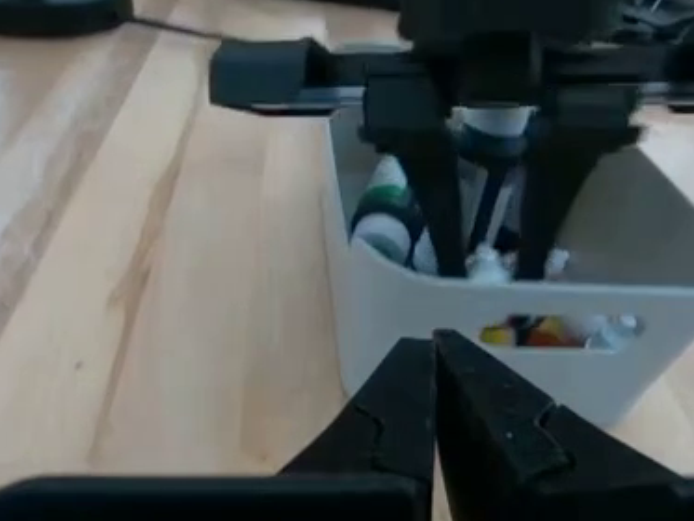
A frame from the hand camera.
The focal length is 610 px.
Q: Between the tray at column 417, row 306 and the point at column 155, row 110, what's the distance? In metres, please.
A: ~0.278 metres
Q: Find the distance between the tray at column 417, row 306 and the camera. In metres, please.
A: ~0.187 metres
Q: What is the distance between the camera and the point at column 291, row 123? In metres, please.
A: ~0.411 metres
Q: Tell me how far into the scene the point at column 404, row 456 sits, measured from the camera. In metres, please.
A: ~0.063 metres
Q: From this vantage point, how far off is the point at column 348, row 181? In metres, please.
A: ~0.344 metres
